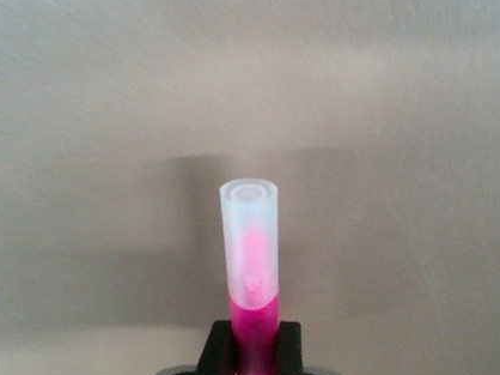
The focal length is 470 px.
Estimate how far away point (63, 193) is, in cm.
16.2
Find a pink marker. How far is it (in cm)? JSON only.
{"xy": [248, 199], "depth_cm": 13.1}
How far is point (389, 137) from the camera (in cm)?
16.1
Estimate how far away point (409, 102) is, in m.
0.16
